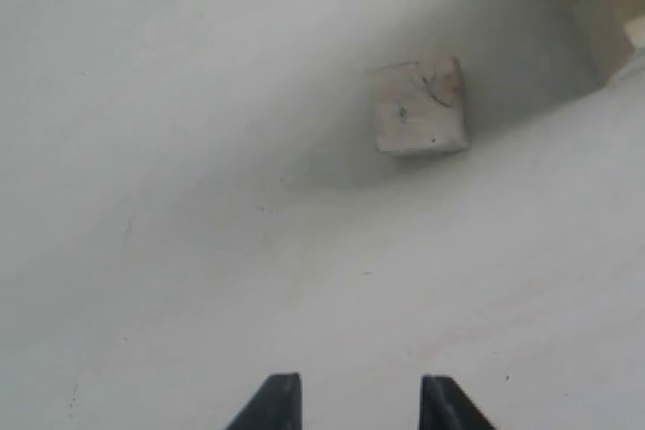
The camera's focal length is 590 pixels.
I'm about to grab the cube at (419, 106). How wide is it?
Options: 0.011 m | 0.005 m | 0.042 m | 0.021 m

0.042 m

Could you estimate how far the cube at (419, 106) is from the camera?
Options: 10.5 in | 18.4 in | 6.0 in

10.5 in

